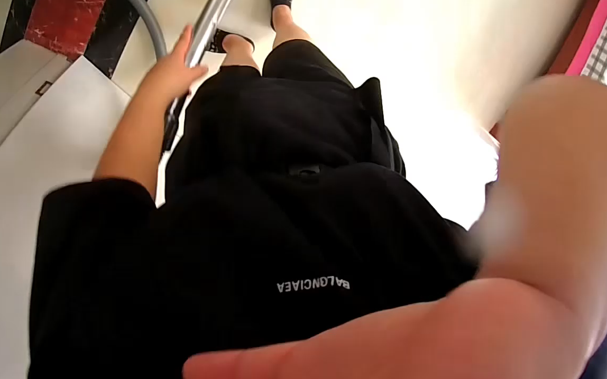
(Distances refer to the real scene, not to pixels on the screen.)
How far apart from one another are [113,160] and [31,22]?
1038mm

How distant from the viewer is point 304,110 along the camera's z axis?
458 mm

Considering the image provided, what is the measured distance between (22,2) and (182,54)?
98.8 centimetres

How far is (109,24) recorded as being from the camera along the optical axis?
89.8 centimetres

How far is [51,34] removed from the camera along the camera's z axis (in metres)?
0.836

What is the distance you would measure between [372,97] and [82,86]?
956mm

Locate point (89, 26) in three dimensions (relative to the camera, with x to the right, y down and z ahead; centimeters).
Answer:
(-76.6, -57.5, 87.3)

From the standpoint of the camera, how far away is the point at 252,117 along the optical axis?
42.0 centimetres

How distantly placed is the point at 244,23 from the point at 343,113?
2.449 ft

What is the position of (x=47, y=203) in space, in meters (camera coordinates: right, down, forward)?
(-0.301, 0.029, 0.299)

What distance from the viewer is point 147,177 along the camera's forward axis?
376mm

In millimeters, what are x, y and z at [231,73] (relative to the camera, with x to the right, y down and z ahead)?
(-119, -194, 510)

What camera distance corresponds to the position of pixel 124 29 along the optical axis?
928 mm

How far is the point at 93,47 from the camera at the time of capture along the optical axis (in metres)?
0.948

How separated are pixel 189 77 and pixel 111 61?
83.3cm

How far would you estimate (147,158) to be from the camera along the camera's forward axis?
0.383 m

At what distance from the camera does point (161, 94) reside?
0.406 metres
